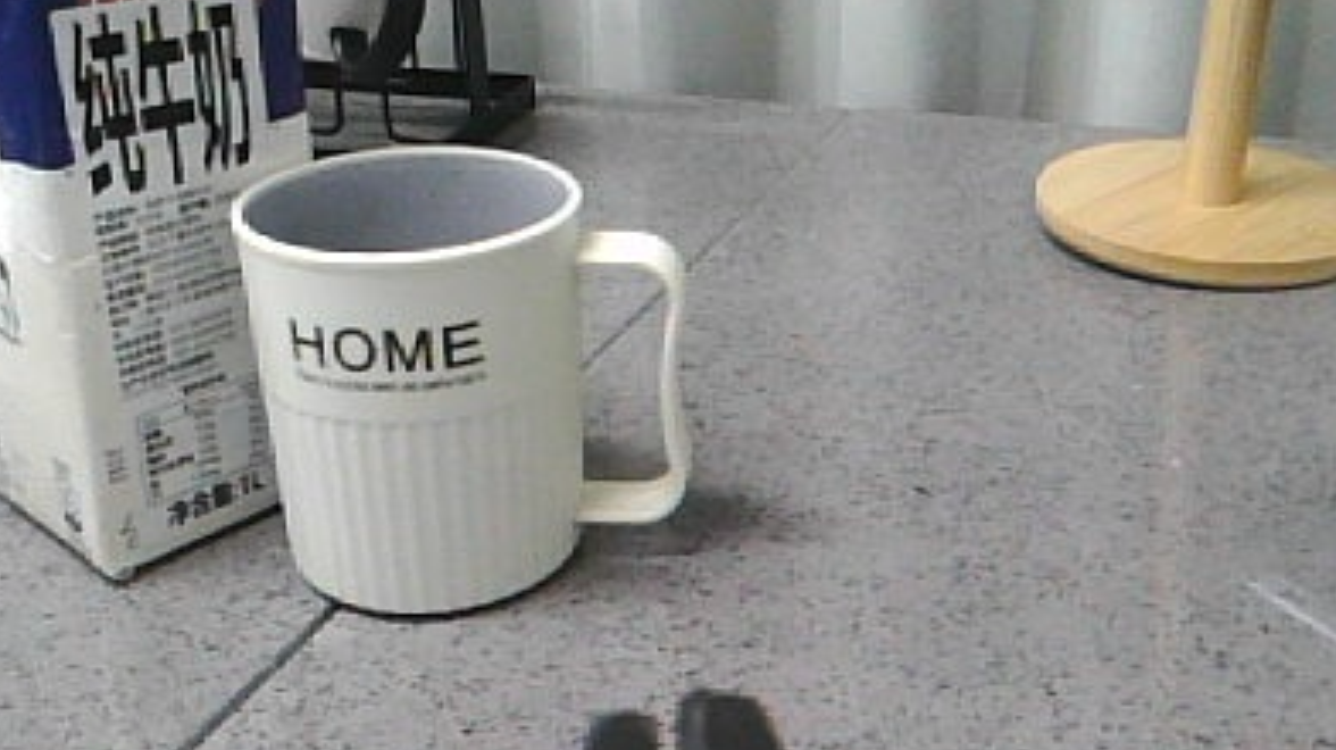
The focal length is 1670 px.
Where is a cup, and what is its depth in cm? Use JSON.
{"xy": [407, 271], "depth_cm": 36.6}
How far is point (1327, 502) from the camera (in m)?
0.450
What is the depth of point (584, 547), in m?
0.439
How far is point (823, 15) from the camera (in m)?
0.803
